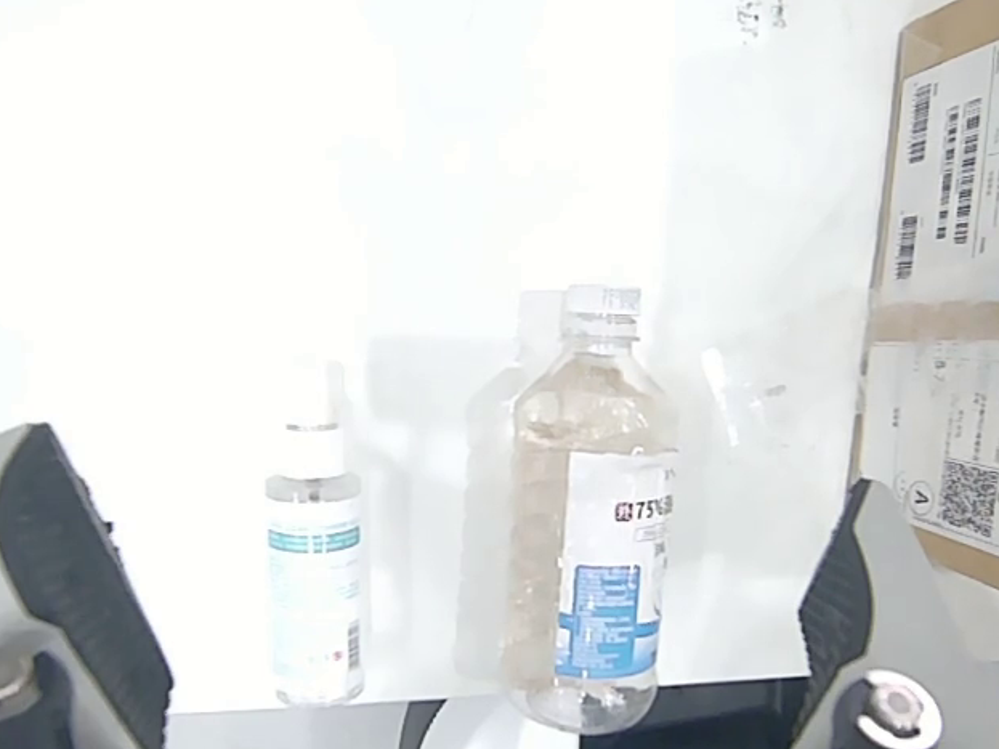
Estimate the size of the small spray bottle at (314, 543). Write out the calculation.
Real size ≈ 14.0 cm
Endpoints: (309, 363), (320, 703)
Apparent size = √((320 − 309)² + (703 − 363)²) = 340 px
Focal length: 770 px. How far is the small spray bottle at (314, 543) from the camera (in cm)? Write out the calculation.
Depth = focal length × real size / apparent size = 770 × 14.0 / 340 = 31.7 cm
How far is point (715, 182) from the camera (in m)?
0.340
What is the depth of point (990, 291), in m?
0.292
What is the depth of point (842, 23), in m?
0.336
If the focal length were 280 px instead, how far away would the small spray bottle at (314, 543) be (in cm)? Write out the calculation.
Depth = focal length × real size / apparent size = 280 × 14.0 / 340 = 11.5 cm
